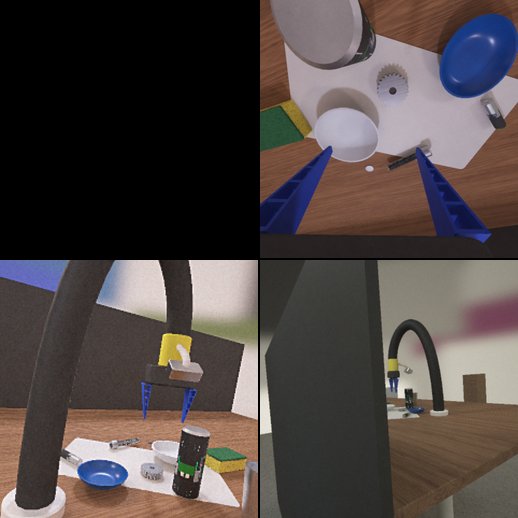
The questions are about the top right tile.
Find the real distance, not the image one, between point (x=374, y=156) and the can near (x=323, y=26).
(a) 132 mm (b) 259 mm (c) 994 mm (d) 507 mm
b

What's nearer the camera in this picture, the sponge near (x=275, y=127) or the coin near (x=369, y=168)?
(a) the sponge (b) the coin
a

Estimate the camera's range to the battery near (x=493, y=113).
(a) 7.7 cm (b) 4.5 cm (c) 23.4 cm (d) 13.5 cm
c

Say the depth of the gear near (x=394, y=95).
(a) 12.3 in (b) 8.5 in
b

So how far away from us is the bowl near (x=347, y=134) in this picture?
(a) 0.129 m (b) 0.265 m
b

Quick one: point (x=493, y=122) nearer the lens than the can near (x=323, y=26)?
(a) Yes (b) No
b

